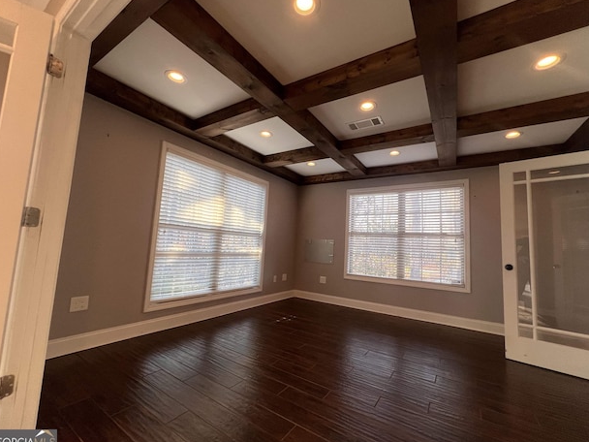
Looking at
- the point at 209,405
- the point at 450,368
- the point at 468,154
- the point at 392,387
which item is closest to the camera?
the point at 209,405

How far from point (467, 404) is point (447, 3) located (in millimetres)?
2530

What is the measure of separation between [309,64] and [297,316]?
3228 mm

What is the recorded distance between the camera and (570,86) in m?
1.97

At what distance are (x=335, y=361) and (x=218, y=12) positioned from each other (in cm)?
290

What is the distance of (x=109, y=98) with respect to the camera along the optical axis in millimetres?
2376

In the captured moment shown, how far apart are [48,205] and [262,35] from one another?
160 cm

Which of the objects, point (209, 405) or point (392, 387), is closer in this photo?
point (209, 405)

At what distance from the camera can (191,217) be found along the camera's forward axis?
3225mm

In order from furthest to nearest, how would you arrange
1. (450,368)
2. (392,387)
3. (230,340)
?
1. (230,340)
2. (450,368)
3. (392,387)

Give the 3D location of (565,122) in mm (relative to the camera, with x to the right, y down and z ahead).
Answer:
(2827, -1026, 2468)

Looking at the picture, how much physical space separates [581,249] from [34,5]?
4.77 m

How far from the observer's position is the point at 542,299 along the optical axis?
2.44m

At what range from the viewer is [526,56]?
1681mm

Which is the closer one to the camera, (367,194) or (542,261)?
(542,261)

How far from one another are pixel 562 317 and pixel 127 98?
475 cm

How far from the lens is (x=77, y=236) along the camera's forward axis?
2.24 meters

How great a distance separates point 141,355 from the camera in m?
2.24

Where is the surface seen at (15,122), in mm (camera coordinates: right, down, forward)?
(-1206, -425, 1050)

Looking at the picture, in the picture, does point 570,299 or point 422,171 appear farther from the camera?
point 422,171

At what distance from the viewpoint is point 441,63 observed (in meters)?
1.59

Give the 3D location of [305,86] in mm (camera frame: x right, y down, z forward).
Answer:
(94, -1152, 2056)

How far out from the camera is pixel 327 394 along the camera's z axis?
178 cm
